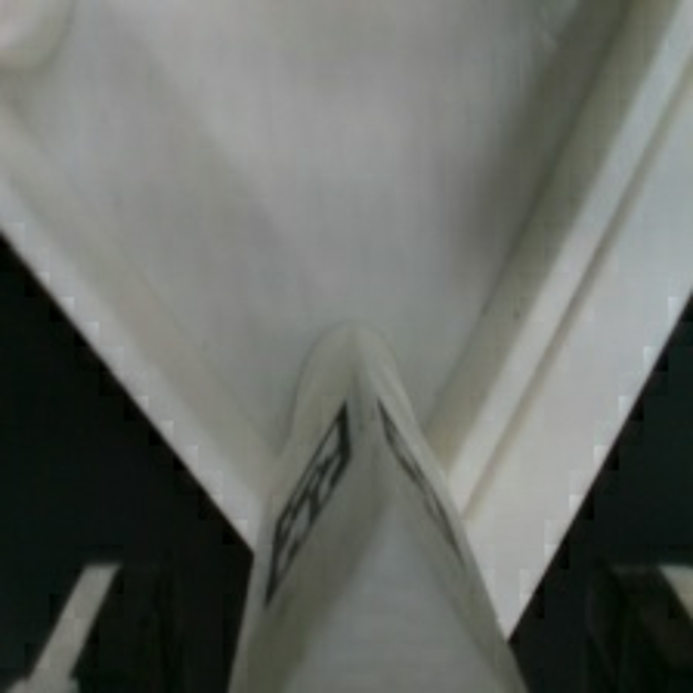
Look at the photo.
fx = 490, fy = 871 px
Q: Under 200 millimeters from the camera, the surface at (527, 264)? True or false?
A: True.
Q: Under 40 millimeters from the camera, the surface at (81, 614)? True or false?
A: False.
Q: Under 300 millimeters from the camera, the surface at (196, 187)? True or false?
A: True.
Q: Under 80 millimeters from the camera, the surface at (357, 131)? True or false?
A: False.
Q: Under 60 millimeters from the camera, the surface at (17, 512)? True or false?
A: False.
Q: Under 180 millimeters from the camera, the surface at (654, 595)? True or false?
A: True.
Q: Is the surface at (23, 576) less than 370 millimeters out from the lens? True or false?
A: True.
